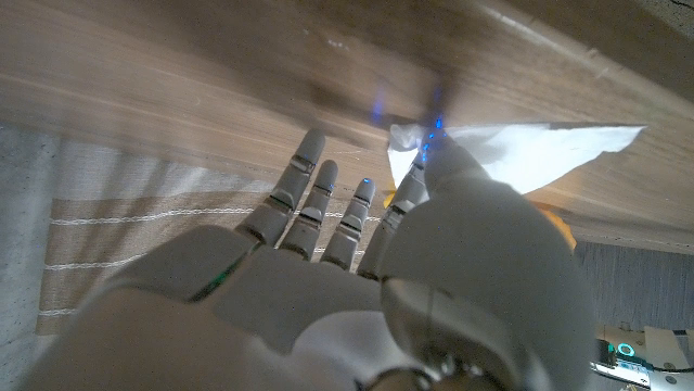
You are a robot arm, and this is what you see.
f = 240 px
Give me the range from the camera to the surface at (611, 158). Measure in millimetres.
137 millimetres
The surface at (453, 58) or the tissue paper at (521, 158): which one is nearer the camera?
the surface at (453, 58)
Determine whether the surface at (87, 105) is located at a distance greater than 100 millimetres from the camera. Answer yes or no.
yes
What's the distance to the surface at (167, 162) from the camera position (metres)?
0.669 metres
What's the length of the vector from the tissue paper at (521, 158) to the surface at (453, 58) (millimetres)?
99 millimetres
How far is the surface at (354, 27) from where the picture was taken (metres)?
0.082 metres
